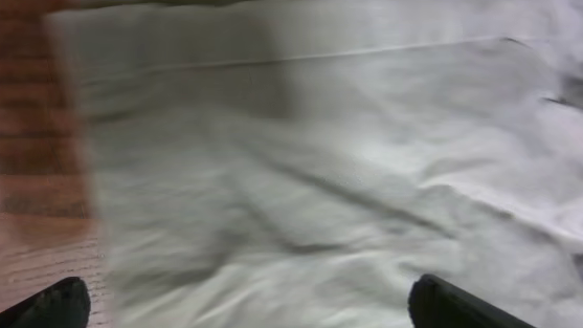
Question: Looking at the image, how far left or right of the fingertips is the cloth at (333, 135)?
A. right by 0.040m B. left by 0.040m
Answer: A

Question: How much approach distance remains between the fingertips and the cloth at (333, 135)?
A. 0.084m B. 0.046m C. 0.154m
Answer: A

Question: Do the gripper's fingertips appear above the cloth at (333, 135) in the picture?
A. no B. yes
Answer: A

